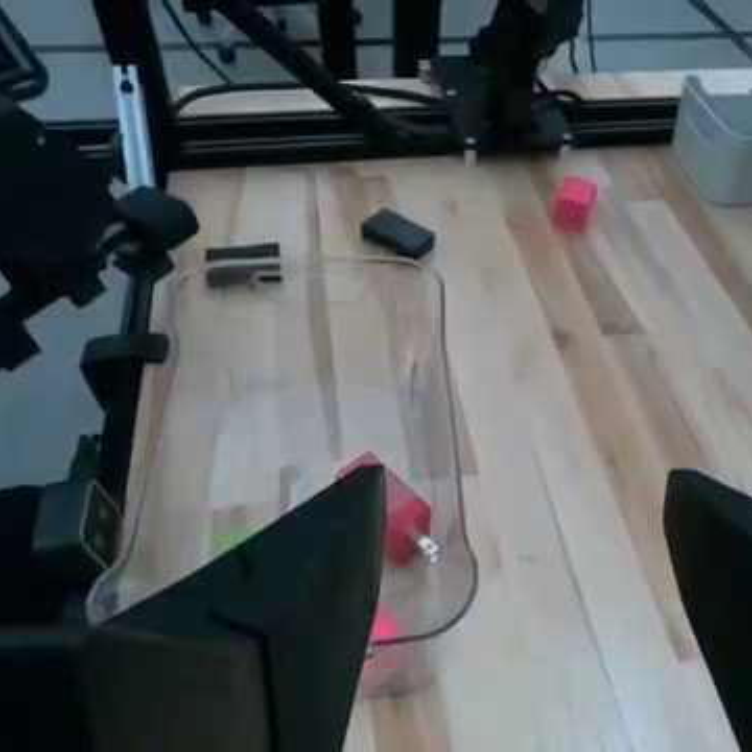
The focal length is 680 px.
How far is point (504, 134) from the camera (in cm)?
73.4
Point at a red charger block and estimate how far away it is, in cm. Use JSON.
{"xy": [577, 195], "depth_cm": 65.4}
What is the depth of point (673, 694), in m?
0.380
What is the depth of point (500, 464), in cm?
47.7
